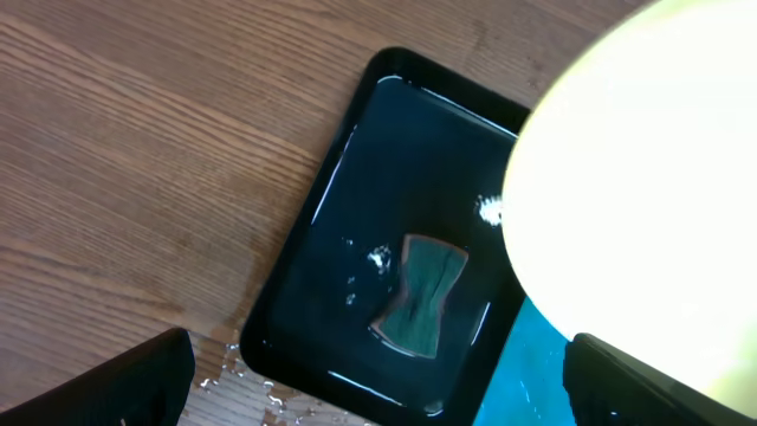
### Relative to where the hand is now, is the yellow plate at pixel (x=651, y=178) left or right? Tell me briefly.
Confirmed: right.

### Relative to where the hand is now, is the wet black tray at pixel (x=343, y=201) left or right? Tell me briefly.
Confirmed: left.

### Relative to where the hand is now, is the sponge left or right? Tell me briefly.
Confirmed: right.

### Hand frame: the yellow plate's up/down offset from the tool axis? Tell me briefly.
Move 1.0 centimetres up.

### How far should I advance the hand so its fingertips are level with the sponge? Tell me briefly.
About 16.7 centimetres.

